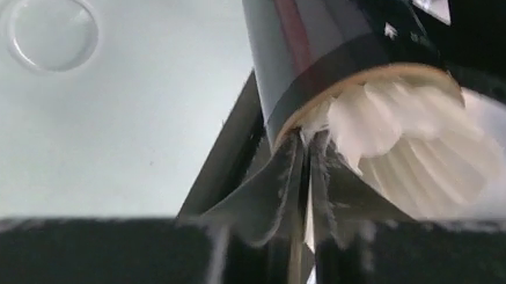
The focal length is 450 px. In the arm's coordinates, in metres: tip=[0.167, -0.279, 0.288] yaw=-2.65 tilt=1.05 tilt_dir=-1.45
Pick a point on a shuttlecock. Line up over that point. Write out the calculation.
Shuttlecock: pixel (422, 143)
Going straight down, the gripper lands at: (305, 130)
Error right in the image ≈ 0.029 m
Error up in the image ≈ -0.004 m
Image right, in the arm's axes = (cos(yaw), sin(yaw)) = (cos(-2.65), sin(-2.65)) = (-0.882, -0.472)
Image up, in the arm's axes = (-sin(yaw), cos(yaw)) = (0.472, -0.882)
Move = error right × image right + error up × image up = 0.029 × (-0.882, -0.472) + (-0.004) × (0.472, -0.882) = (-0.027, -0.010) m
New position = tip + move = (0.167, -0.279) + (-0.027, -0.010) = (0.140, -0.289) m
Distance to move = √((-0.027)² + (-0.010)²) = 0.029 m
Lined up before moving (within 0.02 m)? 0.029 ≥ 0.02, so no
